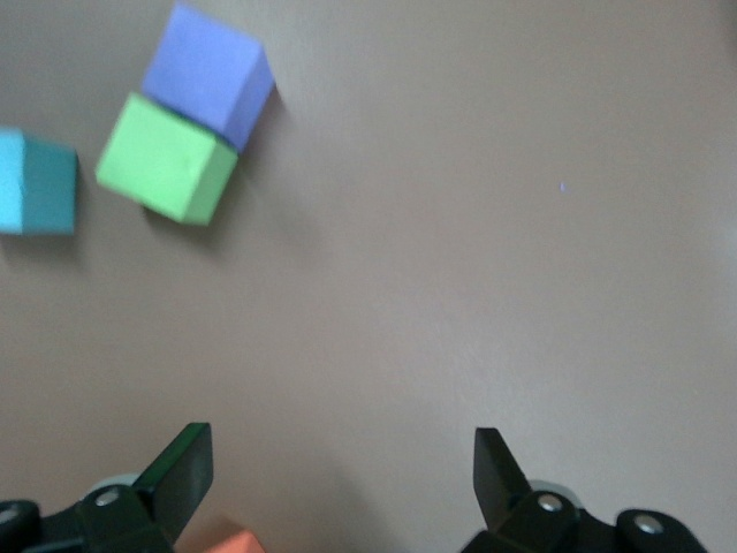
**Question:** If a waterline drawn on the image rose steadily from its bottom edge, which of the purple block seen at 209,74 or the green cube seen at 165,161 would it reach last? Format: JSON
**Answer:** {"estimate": "the purple block"}

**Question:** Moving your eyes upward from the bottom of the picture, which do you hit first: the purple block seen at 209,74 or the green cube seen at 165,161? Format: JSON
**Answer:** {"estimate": "the green cube"}

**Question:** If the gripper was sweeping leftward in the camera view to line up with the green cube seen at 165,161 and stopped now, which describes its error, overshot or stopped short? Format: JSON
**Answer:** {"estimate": "stopped short"}

